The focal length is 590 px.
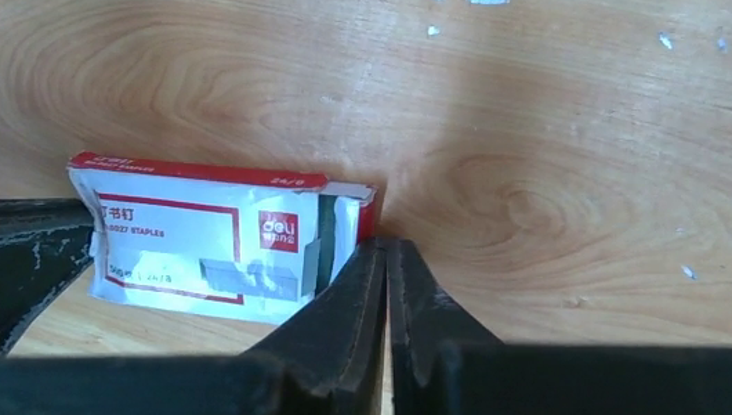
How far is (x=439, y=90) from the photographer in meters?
0.134

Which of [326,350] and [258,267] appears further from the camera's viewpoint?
[258,267]

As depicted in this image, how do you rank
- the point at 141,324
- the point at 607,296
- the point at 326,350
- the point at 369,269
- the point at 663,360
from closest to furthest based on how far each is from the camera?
1. the point at 663,360
2. the point at 326,350
3. the point at 369,269
4. the point at 607,296
5. the point at 141,324

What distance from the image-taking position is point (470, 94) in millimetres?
133

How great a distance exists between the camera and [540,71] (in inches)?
5.00

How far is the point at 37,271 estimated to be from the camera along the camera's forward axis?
14.9 centimetres

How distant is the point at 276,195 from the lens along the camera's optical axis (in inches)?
5.71

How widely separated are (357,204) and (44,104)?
9.0 centimetres

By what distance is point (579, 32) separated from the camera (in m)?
0.122

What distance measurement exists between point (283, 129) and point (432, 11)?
4.6 centimetres

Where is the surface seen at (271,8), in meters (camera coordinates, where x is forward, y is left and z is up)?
(0.136, 0.022, 0.046)

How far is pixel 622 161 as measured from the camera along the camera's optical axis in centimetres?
13.0

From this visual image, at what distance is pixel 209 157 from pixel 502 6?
0.082 m

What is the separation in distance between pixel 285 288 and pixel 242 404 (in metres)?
0.123

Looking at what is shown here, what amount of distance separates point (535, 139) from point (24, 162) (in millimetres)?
140

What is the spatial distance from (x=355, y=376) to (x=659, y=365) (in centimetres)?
4.3

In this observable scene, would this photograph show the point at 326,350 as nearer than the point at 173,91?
Yes

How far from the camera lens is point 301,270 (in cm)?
15.2

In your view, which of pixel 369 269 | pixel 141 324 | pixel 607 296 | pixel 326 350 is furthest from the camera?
pixel 141 324

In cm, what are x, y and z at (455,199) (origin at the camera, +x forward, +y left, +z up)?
(14.3, -2.2, 0.2)

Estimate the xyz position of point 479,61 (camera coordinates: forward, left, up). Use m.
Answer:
(0.129, -0.025, 0.032)

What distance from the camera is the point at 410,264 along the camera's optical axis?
12.2 cm

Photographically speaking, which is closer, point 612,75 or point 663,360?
point 663,360
